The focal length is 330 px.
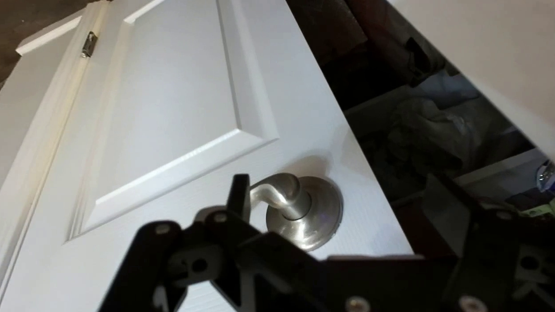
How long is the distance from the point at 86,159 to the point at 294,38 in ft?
1.175

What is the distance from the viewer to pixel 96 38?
32.25 inches

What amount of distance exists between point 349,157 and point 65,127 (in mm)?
551

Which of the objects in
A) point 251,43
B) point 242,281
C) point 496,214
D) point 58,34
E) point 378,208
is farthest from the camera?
point 58,34

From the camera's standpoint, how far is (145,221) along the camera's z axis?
36.0cm

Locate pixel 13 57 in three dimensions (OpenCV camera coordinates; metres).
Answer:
(-0.851, -0.318, 1.053)

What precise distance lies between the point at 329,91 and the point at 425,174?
23.20 inches

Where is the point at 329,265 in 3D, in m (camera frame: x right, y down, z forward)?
(0.014, 0.029, 0.086)

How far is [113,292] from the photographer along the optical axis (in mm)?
82

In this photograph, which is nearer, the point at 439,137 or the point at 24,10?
the point at 439,137

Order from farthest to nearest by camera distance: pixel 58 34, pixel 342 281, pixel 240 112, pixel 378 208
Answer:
pixel 58 34 > pixel 240 112 > pixel 378 208 > pixel 342 281

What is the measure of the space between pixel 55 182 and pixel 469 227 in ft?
1.820

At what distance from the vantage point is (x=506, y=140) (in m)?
0.707

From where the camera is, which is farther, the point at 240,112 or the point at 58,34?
the point at 58,34

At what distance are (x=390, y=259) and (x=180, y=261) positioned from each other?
67 mm

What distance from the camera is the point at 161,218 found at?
351 millimetres

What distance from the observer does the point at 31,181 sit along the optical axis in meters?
0.510

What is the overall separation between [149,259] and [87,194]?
410 mm

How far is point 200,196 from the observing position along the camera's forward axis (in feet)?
1.128

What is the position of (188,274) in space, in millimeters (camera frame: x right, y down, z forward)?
(-31, 41, 113)

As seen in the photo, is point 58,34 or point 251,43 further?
point 58,34

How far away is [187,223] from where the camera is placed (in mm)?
330

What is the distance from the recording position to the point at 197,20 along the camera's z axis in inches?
24.45
